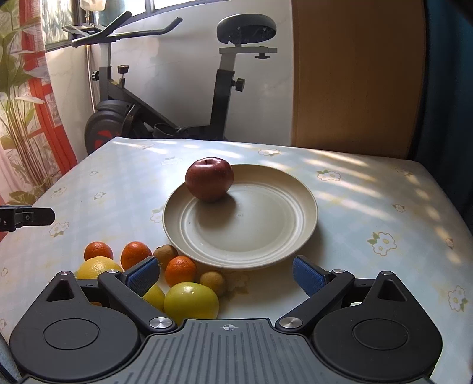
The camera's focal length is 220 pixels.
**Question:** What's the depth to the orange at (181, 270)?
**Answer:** 20.5 centimetres

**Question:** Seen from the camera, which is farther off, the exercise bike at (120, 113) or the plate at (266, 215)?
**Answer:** the exercise bike

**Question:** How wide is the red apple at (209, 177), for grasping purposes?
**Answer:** 6.1 centimetres

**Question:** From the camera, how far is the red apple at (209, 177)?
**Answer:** 28.9 centimetres

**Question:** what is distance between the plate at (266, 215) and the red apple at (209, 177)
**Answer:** 9.1 centimetres

